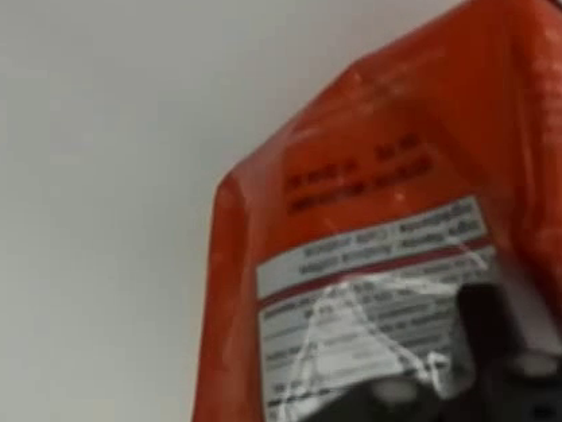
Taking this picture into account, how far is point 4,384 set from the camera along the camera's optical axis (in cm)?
33.9

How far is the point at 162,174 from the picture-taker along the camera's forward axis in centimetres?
26.3

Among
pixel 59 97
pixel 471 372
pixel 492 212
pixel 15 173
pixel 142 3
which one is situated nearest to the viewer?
pixel 471 372

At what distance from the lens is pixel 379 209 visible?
172 millimetres

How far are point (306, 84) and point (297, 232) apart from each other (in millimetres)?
65

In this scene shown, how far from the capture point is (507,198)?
16.0 cm

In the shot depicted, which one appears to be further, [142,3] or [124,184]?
[124,184]

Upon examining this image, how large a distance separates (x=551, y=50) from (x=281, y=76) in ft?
0.283

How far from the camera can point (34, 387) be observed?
336 mm

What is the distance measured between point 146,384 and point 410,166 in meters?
0.174

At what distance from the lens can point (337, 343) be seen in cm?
16.5

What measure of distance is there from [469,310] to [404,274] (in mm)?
14

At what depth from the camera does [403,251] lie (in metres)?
0.167

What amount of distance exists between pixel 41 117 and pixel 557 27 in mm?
146

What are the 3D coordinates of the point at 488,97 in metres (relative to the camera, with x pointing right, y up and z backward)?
(0.036, 0.019, -0.167)

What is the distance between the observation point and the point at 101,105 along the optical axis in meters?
0.254

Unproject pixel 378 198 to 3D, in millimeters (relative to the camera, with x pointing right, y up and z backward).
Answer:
(17, 2, -173)

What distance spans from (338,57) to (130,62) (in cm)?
5.2

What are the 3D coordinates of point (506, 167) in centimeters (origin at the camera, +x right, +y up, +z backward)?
(3.7, 0.7, -16.1)

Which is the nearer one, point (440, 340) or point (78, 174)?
point (440, 340)

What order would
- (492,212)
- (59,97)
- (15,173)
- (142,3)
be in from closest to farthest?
1. (492,212)
2. (142,3)
3. (59,97)
4. (15,173)

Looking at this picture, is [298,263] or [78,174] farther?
[78,174]

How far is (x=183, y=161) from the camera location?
0.848 ft
